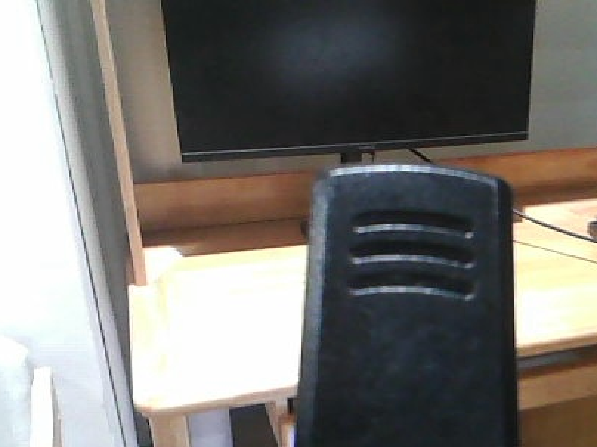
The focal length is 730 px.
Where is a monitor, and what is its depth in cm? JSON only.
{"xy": [275, 77], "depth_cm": 98.7}
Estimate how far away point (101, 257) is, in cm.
108.6
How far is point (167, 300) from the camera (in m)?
0.958
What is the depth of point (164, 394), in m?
0.758
